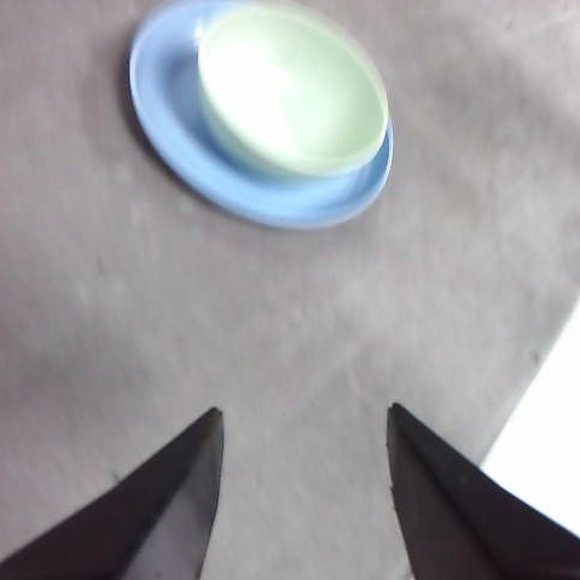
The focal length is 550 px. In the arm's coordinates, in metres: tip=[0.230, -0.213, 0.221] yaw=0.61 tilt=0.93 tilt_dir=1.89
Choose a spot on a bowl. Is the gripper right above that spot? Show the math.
Bowl: at (293, 91)
Spot straight below the gripper: (174, 528)
Offset right in the picture: about 0.053 m
Offset up in the picture: about 0.324 m
Picture right, in the arm's axes = (cos(yaw), sin(yaw)) = (cos(0.61), sin(0.61)) = (0.820, 0.573)
Picture up, in the arm's axes = (-sin(yaw), cos(yaw)) = (-0.573, 0.820)
Move = offset right * picture right + offset up * picture up = 0.053 * (0.820, 0.573) + 0.324 * (-0.573, 0.820) = (-0.142, 0.296) m
New position = tip + move = (0.230, -0.213) + (-0.142, 0.296) = (0.088, 0.083) m
Distance to move = sqrt((-0.142)^2 + 0.296^2) = 0.328 m
Lined up (within 0.02 m)? 0.328 >= 0.02, so no
